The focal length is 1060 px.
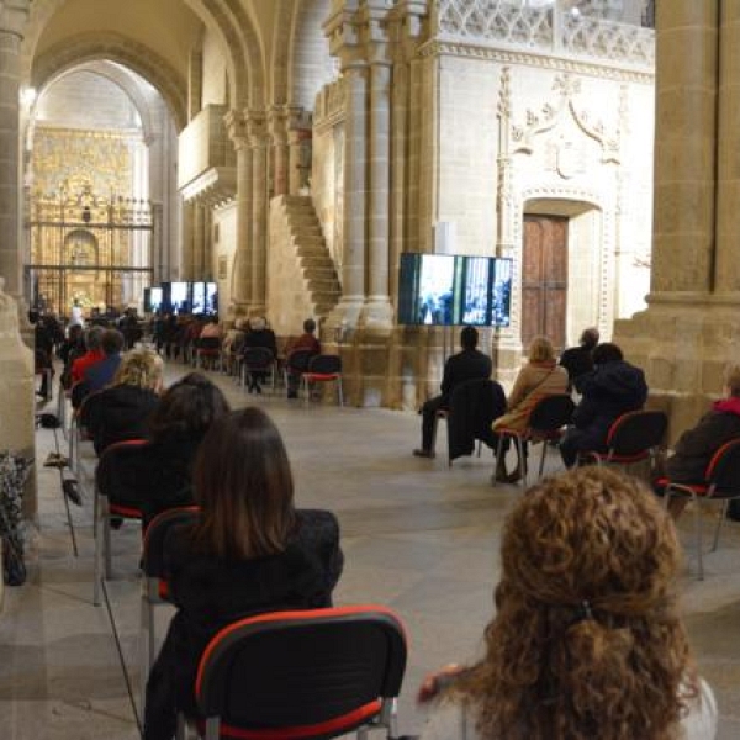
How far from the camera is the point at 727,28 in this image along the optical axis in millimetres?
7676

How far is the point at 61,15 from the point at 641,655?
28464mm

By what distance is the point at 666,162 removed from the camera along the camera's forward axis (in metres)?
7.80

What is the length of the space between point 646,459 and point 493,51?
7.95 metres

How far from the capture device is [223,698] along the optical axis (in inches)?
88.7

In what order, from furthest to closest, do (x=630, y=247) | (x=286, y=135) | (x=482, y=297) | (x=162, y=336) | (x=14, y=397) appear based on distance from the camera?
(x=162, y=336) → (x=286, y=135) → (x=630, y=247) → (x=482, y=297) → (x=14, y=397)

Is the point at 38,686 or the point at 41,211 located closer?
the point at 38,686

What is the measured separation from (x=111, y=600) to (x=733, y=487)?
10.3 ft

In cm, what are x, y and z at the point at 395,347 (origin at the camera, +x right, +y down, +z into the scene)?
(33, -30, 1372)

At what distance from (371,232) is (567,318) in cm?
327

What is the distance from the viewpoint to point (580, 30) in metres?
14.3

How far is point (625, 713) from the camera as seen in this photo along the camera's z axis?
1.35m

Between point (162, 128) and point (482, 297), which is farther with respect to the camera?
point (162, 128)

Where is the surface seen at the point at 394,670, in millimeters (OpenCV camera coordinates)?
(54, 673, 2367)

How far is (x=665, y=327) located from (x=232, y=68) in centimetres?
1477

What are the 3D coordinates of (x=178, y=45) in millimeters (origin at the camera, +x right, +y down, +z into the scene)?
(-4912, -8324, 27047)

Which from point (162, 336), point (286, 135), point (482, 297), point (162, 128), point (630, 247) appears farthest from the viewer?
point (162, 128)

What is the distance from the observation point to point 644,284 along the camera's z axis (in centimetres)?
1542

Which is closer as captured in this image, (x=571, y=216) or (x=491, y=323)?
(x=491, y=323)

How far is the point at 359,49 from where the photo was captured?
46.3 ft

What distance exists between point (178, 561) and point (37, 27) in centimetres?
1844

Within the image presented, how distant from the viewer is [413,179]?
1391cm

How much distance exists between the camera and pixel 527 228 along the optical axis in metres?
14.9
